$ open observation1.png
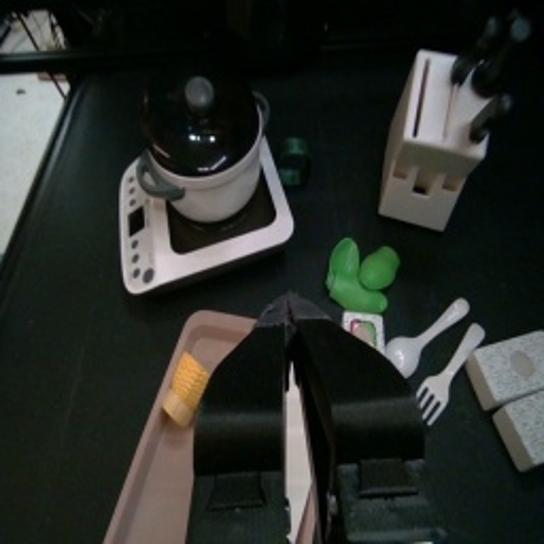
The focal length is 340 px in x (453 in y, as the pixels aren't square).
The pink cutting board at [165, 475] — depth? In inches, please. 10.4 inches
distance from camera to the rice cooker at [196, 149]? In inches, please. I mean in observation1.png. 11.2 inches
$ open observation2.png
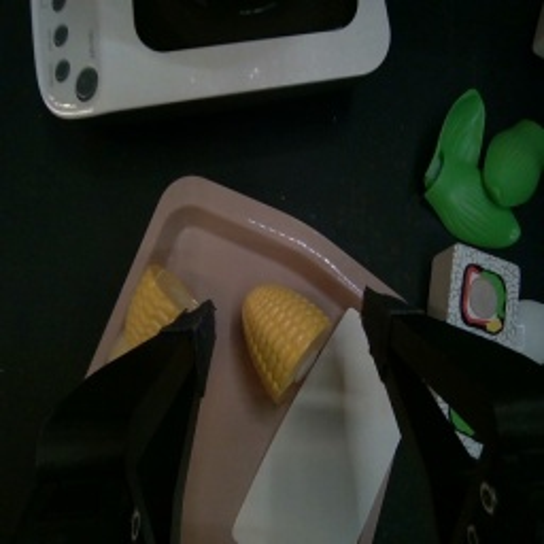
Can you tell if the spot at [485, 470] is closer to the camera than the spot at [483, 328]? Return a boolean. True
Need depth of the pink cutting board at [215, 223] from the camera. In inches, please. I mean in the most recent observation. 6.7 inches
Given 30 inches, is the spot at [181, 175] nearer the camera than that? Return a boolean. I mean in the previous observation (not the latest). True
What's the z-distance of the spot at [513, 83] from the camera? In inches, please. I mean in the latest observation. 8.4 inches
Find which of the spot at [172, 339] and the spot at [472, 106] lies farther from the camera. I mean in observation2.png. The spot at [472, 106]
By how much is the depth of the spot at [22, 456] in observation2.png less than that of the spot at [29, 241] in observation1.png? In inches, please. 8.8 inches
